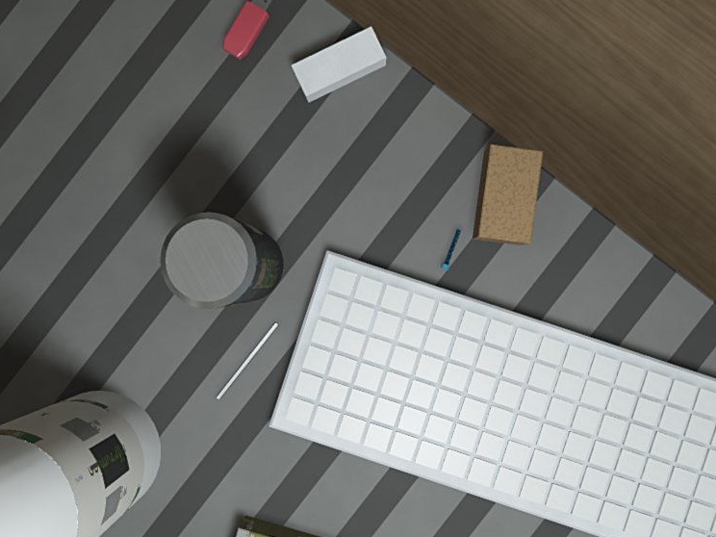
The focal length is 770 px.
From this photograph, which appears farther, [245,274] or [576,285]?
[576,285]

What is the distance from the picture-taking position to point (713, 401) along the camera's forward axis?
0.528m

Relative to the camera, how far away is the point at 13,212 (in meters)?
0.557

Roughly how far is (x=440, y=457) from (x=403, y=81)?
267mm

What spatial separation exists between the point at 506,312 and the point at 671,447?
0.147 meters

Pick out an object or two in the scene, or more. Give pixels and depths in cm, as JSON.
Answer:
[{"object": "can", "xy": [219, 261], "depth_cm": 41.9}, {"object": "USB stick", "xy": [247, 25], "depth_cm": 54.6}, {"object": "block", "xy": [340, 64], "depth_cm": 53.4}]

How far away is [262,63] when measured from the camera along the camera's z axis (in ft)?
1.820

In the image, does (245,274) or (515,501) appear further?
(515,501)

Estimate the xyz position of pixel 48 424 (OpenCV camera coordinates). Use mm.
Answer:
(-175, 88, 436)

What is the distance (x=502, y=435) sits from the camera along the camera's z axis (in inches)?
21.01

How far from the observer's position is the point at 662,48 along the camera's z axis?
1324mm

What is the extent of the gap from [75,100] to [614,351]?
16.62 inches

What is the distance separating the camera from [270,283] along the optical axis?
0.506 metres

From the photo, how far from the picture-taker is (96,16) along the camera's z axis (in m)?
0.558

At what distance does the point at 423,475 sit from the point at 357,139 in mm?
242

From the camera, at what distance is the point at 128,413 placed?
0.526 metres

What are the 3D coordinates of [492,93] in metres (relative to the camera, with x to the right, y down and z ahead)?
(0.232, -0.301, 1.329)

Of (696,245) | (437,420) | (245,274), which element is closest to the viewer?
(245,274)
